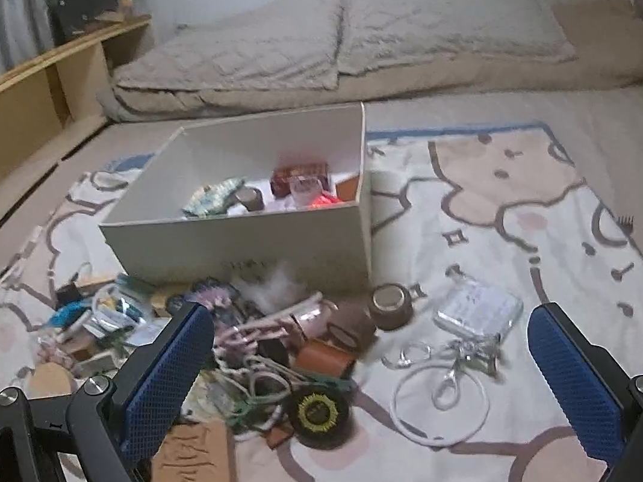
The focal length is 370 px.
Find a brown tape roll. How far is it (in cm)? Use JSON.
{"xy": [391, 305], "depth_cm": 33.2}
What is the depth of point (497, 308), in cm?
33.6
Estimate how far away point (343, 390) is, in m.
0.27
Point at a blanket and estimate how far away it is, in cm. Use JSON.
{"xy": [521, 254], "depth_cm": 39.4}
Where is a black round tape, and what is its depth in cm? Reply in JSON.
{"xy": [319, 411], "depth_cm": 24.6}
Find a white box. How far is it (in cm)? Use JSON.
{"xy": [250, 245], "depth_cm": 34.4}
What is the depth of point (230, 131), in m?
0.55
